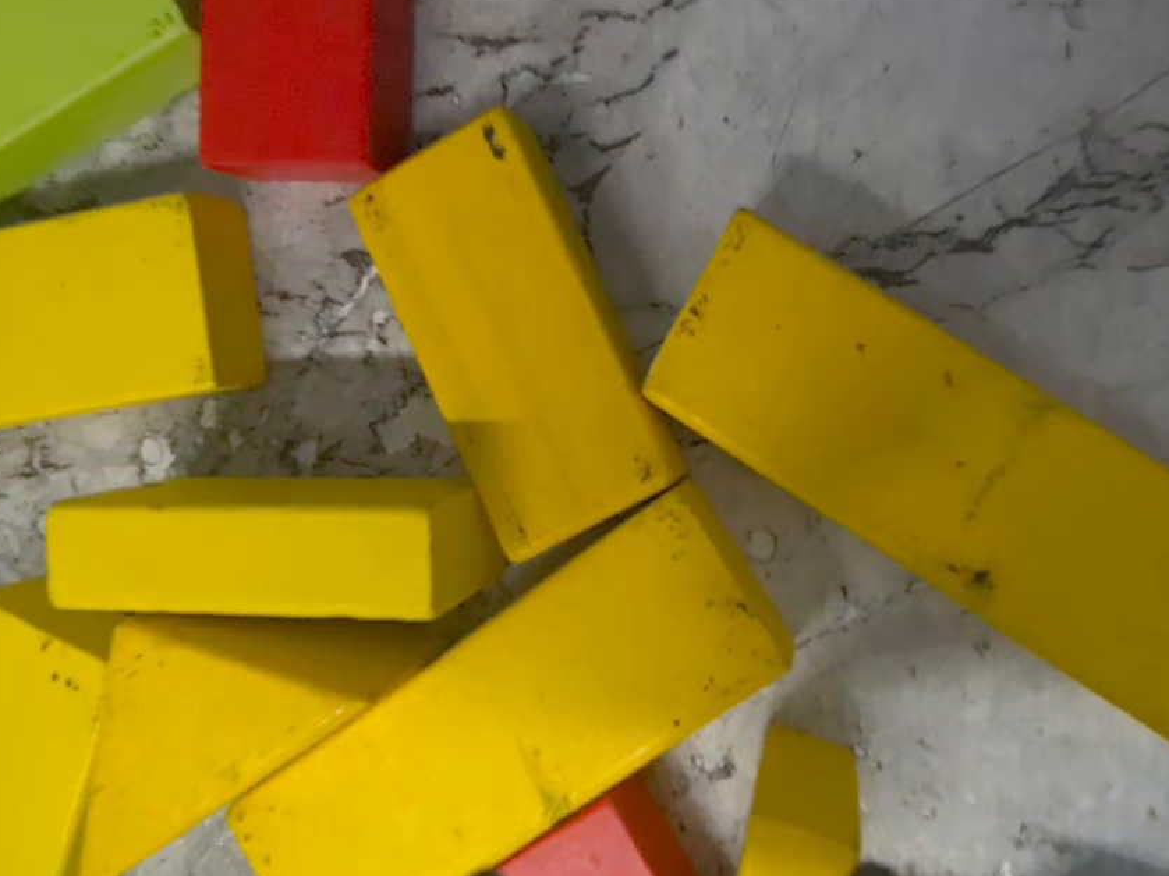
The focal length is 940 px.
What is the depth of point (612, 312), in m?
0.149
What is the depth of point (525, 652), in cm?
14.4
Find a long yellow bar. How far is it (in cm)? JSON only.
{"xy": [645, 637], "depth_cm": 14.1}
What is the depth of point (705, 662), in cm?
14.0
